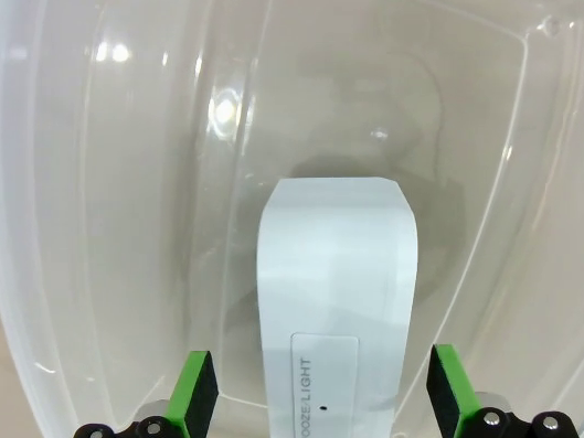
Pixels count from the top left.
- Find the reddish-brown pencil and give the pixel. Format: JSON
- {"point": null}
- Is the surface at <173, 75> located more distant from the camera compared to the surface at <438, 407>? Format: JSON
- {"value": true}
